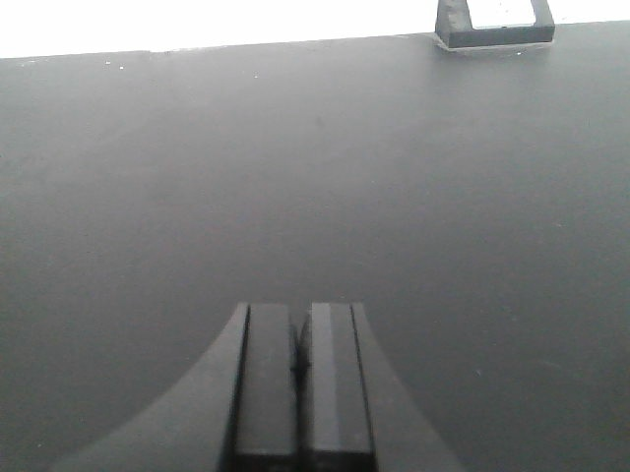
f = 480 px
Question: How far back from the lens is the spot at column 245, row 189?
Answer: 42.6cm or so.

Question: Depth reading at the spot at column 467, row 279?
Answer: I'd say 31.2cm.

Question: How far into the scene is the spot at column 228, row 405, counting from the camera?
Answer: 7.5cm from the camera.

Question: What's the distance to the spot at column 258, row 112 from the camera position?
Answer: Approximately 58.1cm.

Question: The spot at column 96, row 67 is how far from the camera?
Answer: 78.6cm or so.

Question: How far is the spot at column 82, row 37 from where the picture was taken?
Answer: Roughly 97.5cm.

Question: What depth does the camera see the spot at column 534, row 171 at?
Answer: Its depth is about 41.3cm.

